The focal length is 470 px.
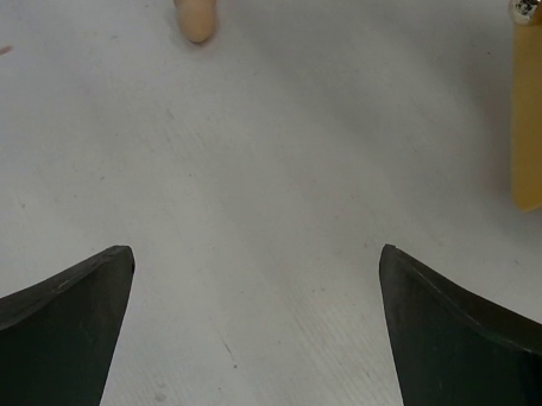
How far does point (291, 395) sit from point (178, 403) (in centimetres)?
7.8

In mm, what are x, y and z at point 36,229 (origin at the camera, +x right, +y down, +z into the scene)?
(-185, 21, 366)

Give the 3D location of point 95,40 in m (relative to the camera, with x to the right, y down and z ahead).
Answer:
(-0.163, -0.151, 0.433)

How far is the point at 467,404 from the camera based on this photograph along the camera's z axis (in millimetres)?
84

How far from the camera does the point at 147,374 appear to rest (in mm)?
324

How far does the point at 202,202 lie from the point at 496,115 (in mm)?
258

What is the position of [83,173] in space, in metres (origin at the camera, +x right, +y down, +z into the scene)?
(-0.154, -0.024, 0.383)

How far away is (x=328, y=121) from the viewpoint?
0.395 metres

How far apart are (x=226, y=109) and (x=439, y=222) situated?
0.651 ft

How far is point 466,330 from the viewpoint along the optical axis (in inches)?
3.31

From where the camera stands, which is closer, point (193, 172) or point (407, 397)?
point (407, 397)

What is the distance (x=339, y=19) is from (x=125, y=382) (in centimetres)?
35.8

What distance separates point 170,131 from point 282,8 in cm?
16.2

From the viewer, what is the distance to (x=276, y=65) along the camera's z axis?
1.369 ft

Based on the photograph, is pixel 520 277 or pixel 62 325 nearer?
pixel 62 325

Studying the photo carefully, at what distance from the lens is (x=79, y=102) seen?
408mm

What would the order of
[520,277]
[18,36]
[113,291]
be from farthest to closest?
[18,36] > [520,277] > [113,291]

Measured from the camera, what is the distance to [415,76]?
1.342ft

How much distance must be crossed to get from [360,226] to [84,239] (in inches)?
8.43

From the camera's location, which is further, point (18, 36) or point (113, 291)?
point (18, 36)

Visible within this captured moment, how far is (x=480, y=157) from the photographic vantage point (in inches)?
14.91

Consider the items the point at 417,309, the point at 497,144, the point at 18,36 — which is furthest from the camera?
the point at 18,36

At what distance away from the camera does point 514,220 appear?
1.176 feet
